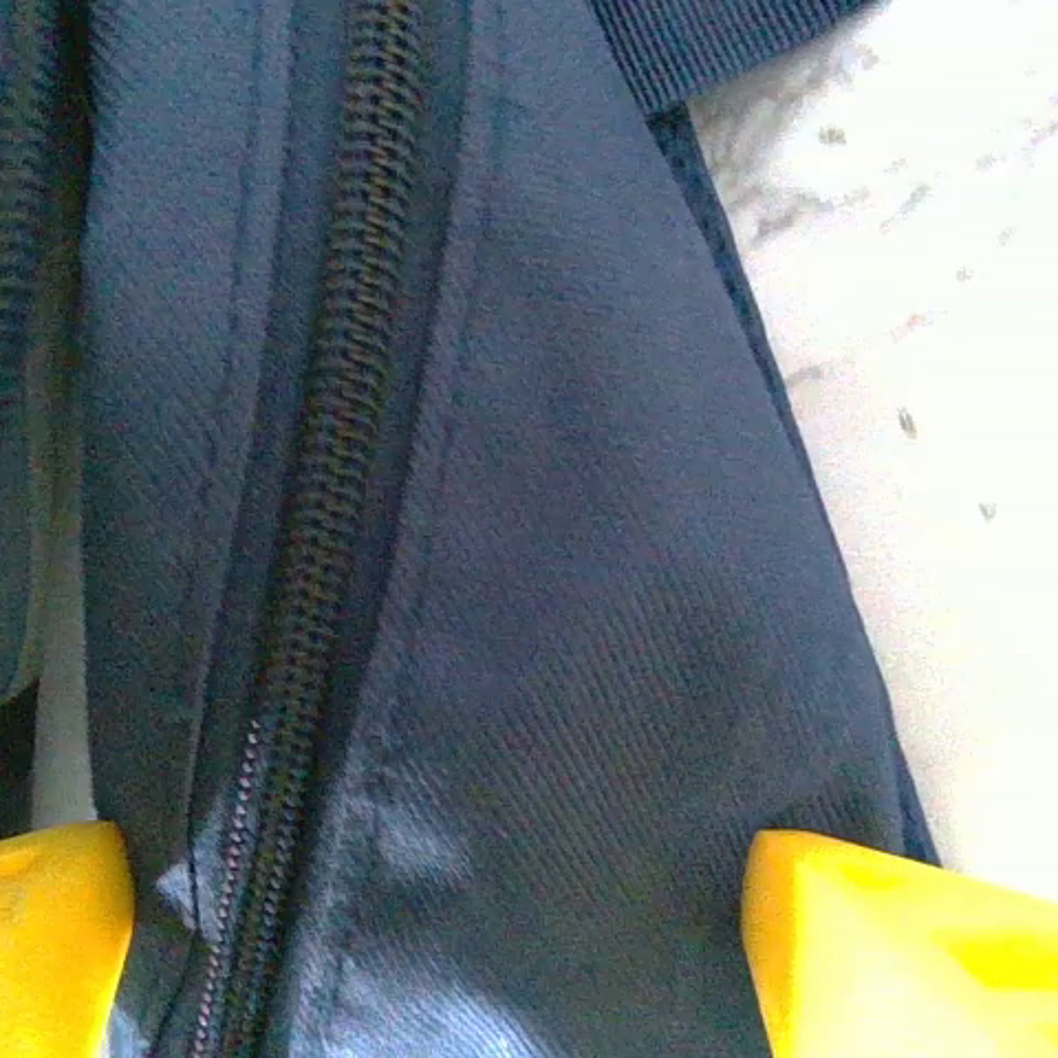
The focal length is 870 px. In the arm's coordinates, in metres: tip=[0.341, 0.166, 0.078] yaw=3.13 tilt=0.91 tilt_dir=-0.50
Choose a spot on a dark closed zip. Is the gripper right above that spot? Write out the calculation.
Dark closed zip: pixel (325, 508)
Going straight down, the gripper lands at: (437, 871)
Error right in the picture: about -0.006 m
Error up in the picture: about 0.039 m
Picture right, in the arm's axes = (cos(yaw), sin(yaw)) = (cos(3.13), sin(3.13)) = (-1.000, 0.012)
Picture up, in the arm's axes = (-sin(yaw), cos(yaw)) = (-0.012, -1.000)
Move = error right * picture right + error up * picture up = -0.006 * (-1.000, 0.012) + 0.039 * (-0.012, -1.000) = (0.006, -0.039) m
New position = tip + move = (0.341, 0.166) + (0.006, -0.039) = (0.347, 0.127) m
Length of the move = sqrt(0.006^2 + (-0.039)^2) = 0.039 m
Lined up (within 0.02 m)? 0.039 >= 0.02, so no
